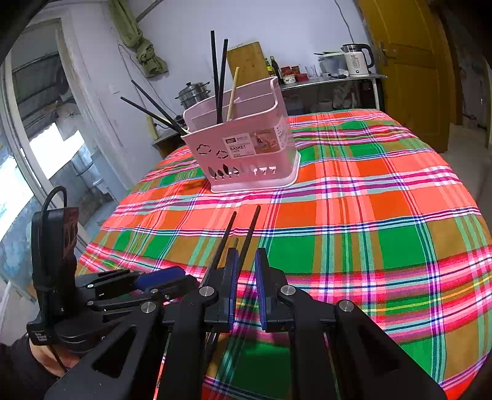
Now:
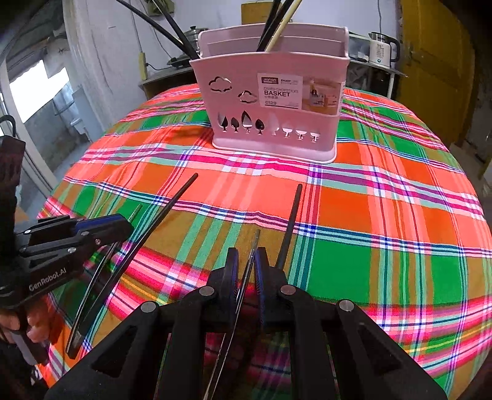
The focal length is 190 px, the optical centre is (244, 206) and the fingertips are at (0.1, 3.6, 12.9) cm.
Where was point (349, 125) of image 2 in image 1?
[311, 150]
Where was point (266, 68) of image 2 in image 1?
[226, 133]
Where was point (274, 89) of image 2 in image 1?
[235, 145]
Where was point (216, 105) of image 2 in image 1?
[205, 163]
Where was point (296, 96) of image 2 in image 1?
[249, 146]
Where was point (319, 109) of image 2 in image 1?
[267, 150]
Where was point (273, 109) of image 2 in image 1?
[240, 158]
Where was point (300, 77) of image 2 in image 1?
[247, 133]
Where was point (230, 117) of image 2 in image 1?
[216, 170]
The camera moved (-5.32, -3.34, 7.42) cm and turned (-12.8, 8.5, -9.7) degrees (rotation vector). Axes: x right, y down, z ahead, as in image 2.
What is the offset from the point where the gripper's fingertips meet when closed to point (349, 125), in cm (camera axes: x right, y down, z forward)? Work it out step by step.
Same point in image 1: (311, 150)
Lens distortion: too large to triangulate
Estimated depth ≈ 21.5 cm
Right of the camera ≈ 14.4 cm
Down from the camera ≈ -11.2 cm
From the fingertips = (right, down, depth) - fingertips = (14.4, -11.2, 21.5) - (0.1, 3.6, 12.9) = (14.3, -14.8, 8.6) cm
Between the fingers? no
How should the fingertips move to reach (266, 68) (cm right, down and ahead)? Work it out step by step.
Same point in image 1: (226, 133)
Lens distortion: too large to triangulate
Estimated depth ≈ 12.5 cm
Right of the camera ≈ 1.8 cm
Down from the camera ≈ -11.3 cm
From the fingertips = (right, down, depth) - fingertips = (1.8, -11.3, 12.5) - (0.1, 3.6, 12.9) = (1.7, -14.9, -0.4) cm
Between the fingers? no
